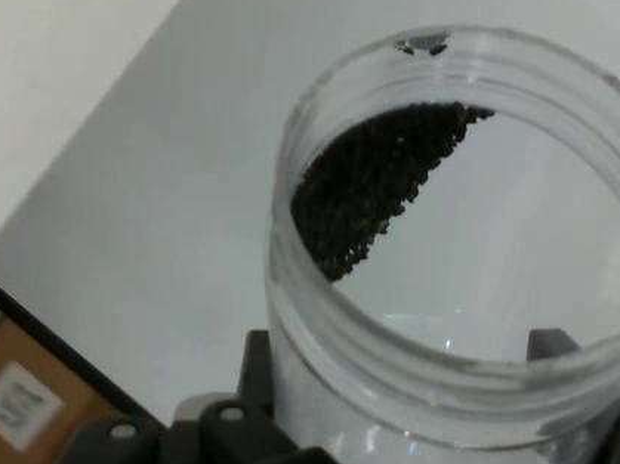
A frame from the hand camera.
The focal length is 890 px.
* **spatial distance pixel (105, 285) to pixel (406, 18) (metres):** 0.460
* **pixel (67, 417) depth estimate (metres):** 1.301
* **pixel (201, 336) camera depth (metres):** 1.052
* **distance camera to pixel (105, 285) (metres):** 1.057
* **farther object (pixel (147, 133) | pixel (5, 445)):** pixel (5, 445)
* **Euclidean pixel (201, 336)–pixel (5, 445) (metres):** 0.458
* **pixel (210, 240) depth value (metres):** 1.036
